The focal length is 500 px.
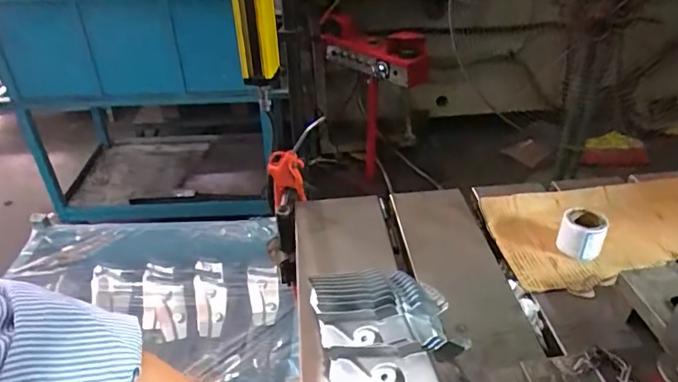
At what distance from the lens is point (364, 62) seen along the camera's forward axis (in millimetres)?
2472

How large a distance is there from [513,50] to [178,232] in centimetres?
194.4

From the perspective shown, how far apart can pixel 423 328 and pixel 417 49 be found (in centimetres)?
192.6

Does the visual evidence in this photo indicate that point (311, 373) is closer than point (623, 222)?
Yes

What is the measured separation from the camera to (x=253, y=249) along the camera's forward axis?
5.722ft

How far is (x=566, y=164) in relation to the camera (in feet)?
6.513

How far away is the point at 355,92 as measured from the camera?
2.877 m

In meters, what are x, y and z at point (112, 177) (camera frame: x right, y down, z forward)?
(-1.157, -0.070, 2.553)

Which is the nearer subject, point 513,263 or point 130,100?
point 513,263

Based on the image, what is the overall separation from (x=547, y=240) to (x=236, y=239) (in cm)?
116.9

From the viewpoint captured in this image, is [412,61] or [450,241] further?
[412,61]

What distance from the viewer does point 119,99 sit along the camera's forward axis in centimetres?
205.3

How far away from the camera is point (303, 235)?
2.772 feet

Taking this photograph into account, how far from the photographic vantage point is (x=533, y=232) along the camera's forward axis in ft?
2.615

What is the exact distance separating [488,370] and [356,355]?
6.75 inches

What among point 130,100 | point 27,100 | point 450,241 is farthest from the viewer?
point 130,100

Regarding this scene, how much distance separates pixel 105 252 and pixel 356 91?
1629 millimetres

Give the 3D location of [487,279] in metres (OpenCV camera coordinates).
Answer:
(0.218, 0.130, 0.732)

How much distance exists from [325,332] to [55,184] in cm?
193.7

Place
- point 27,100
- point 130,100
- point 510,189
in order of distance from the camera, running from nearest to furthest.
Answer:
point 510,189 < point 27,100 < point 130,100

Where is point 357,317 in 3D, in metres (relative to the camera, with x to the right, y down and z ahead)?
(0.022, 0.148, 0.585)

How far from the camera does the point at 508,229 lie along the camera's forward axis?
80.1cm

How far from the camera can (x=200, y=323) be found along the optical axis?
64.28 inches
